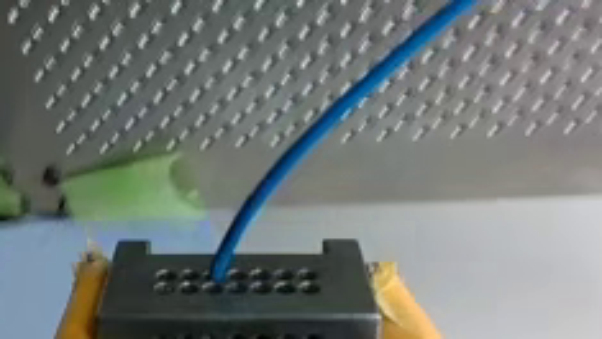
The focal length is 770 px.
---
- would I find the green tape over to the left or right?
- left
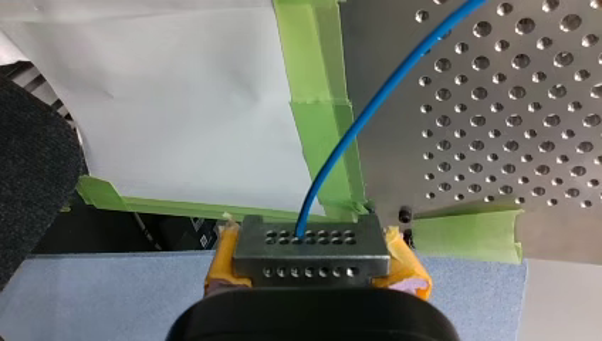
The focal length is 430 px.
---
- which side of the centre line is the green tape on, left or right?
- right
